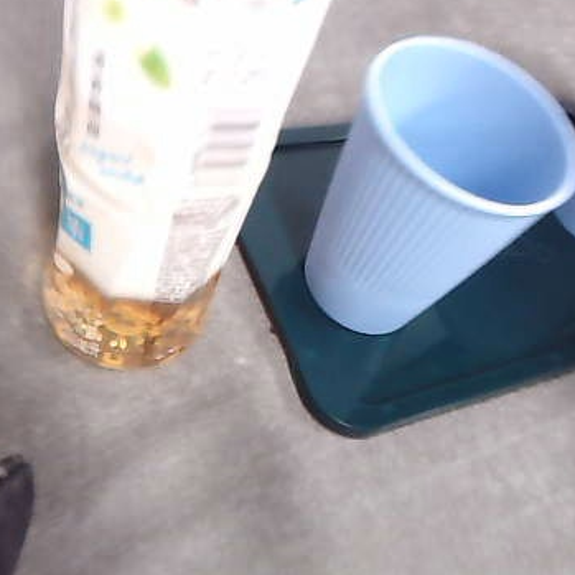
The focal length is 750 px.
Q1. How long is the cup at (462, 150) in actual size? [centimetres]
A1. About 12 cm.

Q2. Which one is less deep in the scene, the tray at (557, 303) or the cup at (462, 150)?
A2. The cup is nearer the lens.

Q3. how wide the cup at (462, 150) is? [centimetres]
A3. 7 cm wide.

